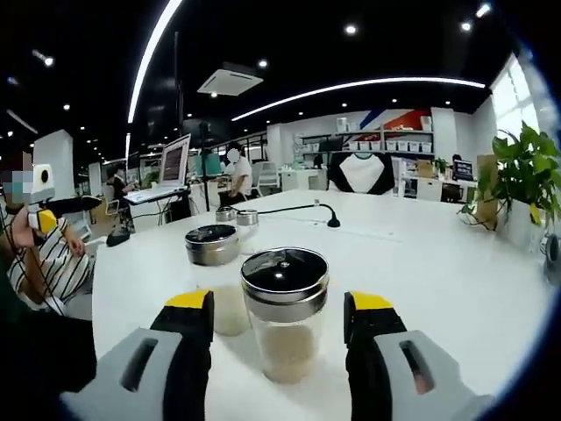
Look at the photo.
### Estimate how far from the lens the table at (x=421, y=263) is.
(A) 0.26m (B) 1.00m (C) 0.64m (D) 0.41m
(A)

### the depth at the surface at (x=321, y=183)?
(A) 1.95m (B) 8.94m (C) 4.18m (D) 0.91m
(C)

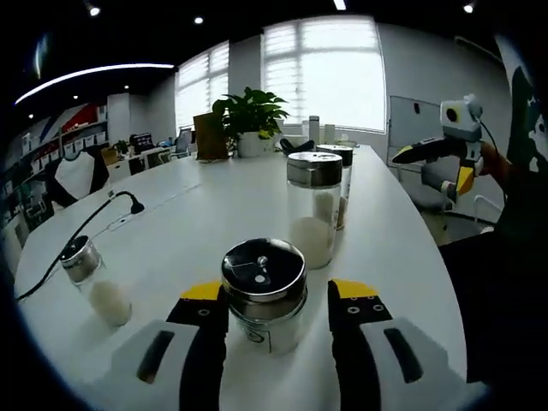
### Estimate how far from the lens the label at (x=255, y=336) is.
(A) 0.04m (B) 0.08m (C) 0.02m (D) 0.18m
(B)

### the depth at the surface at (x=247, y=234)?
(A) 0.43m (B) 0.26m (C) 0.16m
(B)

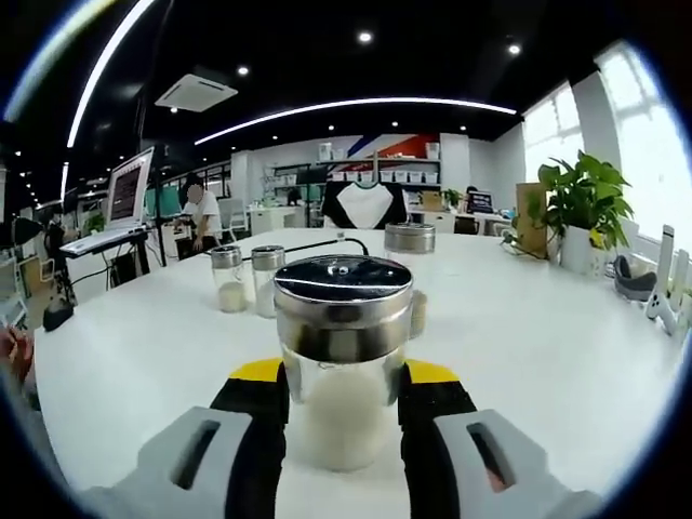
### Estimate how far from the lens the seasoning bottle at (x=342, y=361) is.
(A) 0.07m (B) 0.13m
(A)

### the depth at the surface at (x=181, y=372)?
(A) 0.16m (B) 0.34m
(A)

